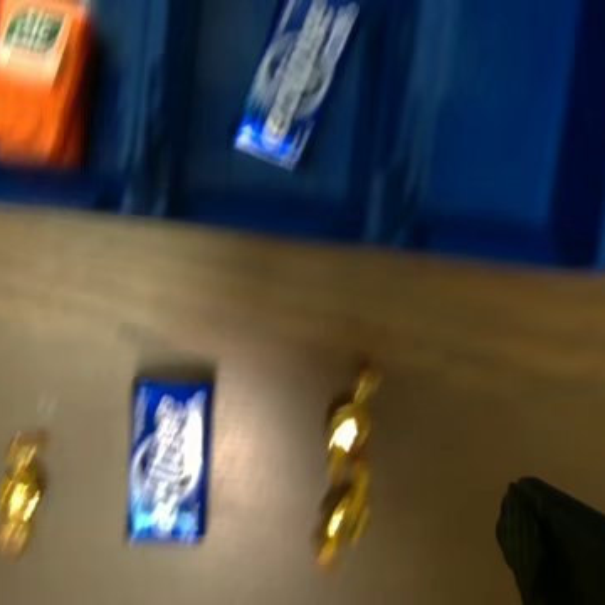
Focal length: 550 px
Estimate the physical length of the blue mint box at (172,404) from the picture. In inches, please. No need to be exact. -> 3 inches
